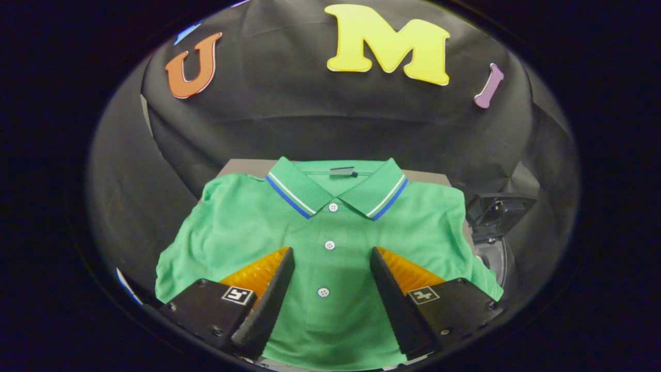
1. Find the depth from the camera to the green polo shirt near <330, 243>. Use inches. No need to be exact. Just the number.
5
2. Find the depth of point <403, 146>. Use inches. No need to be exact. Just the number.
22
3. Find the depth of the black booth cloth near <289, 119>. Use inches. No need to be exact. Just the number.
19
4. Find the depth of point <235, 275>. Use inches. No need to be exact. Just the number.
3
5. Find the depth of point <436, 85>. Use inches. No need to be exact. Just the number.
14
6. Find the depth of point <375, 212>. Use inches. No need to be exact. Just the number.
6
